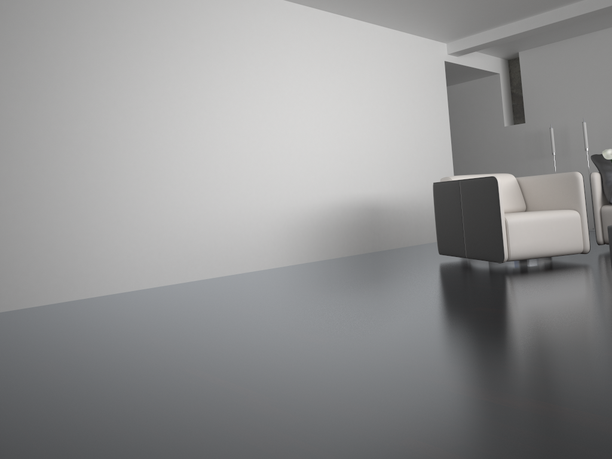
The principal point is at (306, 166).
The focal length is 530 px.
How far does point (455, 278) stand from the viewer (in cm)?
343

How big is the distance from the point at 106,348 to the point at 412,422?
56.3 inches

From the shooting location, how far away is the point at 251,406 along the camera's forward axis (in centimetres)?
145

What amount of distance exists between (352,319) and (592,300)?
115 cm

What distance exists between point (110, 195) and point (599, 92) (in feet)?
19.7

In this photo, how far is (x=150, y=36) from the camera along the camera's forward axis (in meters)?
4.08

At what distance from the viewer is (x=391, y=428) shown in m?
1.25

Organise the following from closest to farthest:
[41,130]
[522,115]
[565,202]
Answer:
[41,130]
[565,202]
[522,115]

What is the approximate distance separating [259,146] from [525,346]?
3.17 metres

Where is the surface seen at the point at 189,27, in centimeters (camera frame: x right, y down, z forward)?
(-95, -114, 432)

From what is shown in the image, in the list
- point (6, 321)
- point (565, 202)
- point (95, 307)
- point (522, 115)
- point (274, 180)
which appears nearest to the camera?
point (6, 321)

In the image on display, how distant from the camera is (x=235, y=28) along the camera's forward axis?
4624 millimetres

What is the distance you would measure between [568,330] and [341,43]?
4021 mm

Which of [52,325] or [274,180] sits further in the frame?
[274,180]

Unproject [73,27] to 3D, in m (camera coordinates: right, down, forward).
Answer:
(-1.63, -0.97, 3.70)

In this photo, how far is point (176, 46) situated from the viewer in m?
4.22

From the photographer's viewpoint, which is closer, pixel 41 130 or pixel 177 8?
pixel 41 130

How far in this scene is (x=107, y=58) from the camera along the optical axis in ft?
12.6

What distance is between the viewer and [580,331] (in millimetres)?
1984

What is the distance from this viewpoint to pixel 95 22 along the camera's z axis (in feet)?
12.5

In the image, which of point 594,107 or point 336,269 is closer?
point 336,269

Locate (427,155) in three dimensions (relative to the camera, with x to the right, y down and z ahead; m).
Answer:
(1.46, -0.13, 6.31)

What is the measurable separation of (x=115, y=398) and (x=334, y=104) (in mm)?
4092
